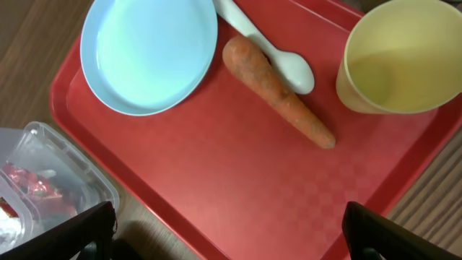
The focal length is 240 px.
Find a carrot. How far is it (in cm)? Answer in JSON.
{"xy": [244, 58], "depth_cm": 22.6}
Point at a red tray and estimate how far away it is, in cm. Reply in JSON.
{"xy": [247, 191], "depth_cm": 25.8}
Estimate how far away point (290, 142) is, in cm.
24.9
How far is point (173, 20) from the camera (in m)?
0.287
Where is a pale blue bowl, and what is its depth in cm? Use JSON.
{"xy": [148, 42], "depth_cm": 29.5}
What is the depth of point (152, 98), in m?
0.289
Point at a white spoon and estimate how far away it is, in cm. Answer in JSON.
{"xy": [291, 65], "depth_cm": 24.1}
